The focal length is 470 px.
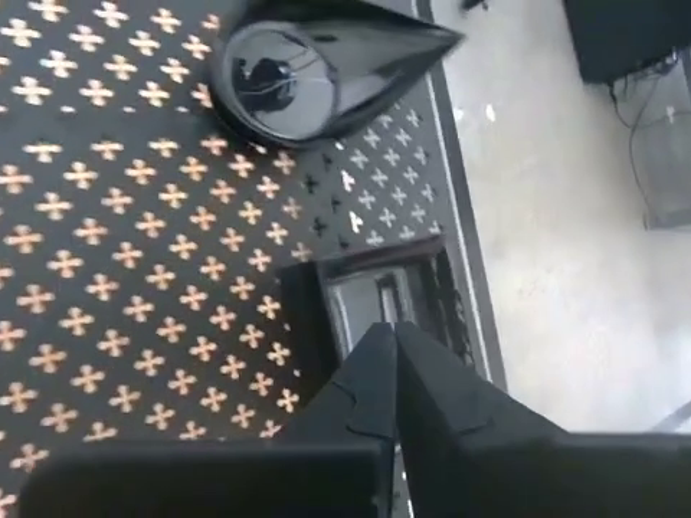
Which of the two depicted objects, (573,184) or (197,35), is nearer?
(197,35)

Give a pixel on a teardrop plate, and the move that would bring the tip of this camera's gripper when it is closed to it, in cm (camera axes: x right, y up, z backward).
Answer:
(311, 72), offset (-2.3, 8.3, -5.1)

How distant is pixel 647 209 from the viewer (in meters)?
2.238

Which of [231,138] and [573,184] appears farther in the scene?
[573,184]

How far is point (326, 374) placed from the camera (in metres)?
0.161

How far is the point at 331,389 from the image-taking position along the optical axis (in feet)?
0.233

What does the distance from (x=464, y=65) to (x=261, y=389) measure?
1.746 m

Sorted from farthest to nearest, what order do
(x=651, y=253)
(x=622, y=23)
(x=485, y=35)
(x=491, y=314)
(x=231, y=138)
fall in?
(x=651, y=253) > (x=622, y=23) > (x=485, y=35) > (x=491, y=314) > (x=231, y=138)

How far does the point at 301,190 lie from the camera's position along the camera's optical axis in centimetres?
16.7

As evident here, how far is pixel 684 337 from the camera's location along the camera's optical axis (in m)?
2.309

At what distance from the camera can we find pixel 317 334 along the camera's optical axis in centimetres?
16.0

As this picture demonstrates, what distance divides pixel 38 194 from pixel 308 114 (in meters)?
0.083

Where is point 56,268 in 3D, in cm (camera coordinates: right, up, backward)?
(-7.8, -0.3, -12.6)

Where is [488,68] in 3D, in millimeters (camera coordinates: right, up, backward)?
(535, 713, -1740)

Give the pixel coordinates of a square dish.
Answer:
(383,294)

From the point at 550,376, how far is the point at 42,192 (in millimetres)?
1880

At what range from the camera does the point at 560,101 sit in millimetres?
1964

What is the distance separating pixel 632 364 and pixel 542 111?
1179 mm

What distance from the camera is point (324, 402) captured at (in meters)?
0.067
